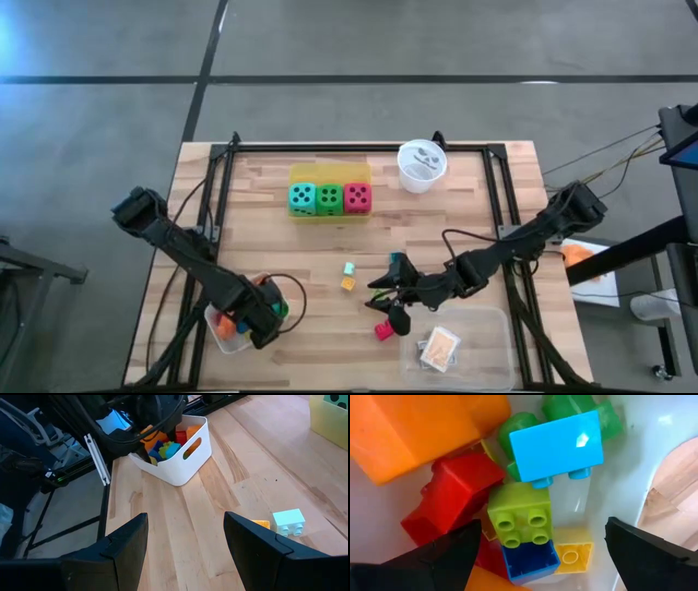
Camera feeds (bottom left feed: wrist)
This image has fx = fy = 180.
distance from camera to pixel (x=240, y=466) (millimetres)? approximately 348 millimetres
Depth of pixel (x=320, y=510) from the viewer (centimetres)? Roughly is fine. approximately 24 centimetres
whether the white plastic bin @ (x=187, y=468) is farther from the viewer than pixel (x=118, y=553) yes
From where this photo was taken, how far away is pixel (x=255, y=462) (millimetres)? approximately 340 millimetres
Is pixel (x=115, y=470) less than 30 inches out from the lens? yes
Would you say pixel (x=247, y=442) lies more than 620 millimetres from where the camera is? no
